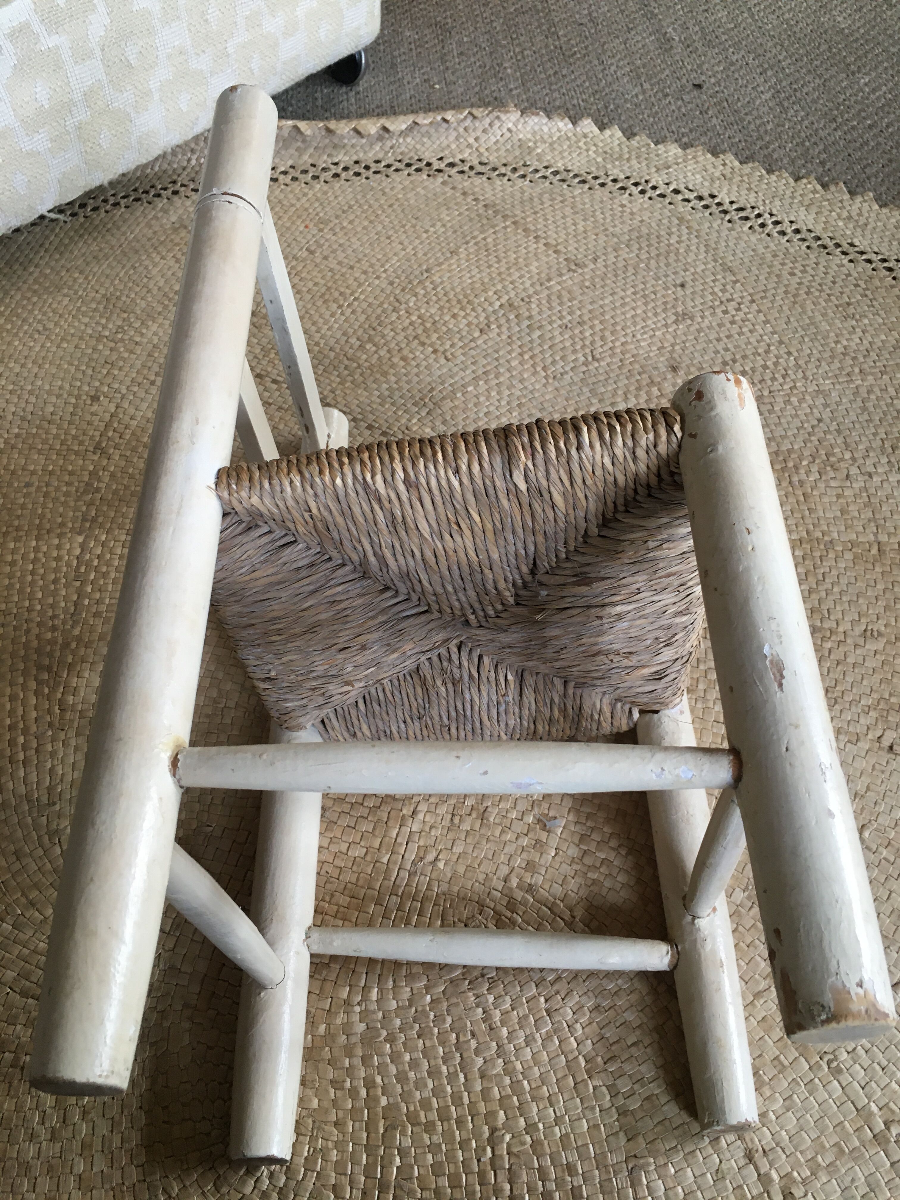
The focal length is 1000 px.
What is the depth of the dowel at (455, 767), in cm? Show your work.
Endpoints: (174, 767), (739, 767)
True span ≈ 21.9 cm
Span in the image = 739 - 174 = 565 px
Depth = focal length · true span / span in the image = 1000 · 21.9 / 565 = 38.8 cm
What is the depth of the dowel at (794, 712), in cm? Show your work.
Endpoints: (705, 375), (845, 1041)
True span ≈ 27.1 cm
Span in the image = √((845 - 705)² + (1041 - 375)²) = 681 px
Depth = focal length · true span / span in the image = 1000 · 27.1 / 681 = 39.8 cm
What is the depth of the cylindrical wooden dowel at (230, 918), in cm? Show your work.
Endpoints: (169, 869), (281, 981)
True span ≈ 7.9 cm
Span in the image = √((281 - 169)² + (981 - 869)²) = 158 px
Depth = focal length · true span / span in the image = 1000 · 7.9 / 158 = 50.0 cm
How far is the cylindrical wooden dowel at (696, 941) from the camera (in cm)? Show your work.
Endpoints: (665, 709), (730, 1132)
True span ≈ 26.5 cm
Span in the image = √((730 - 665)² + (1132 - 709)²) = 428 px
Depth = focal length · true span / span in the image = 1000 · 26.5 / 428 = 61.9 cm
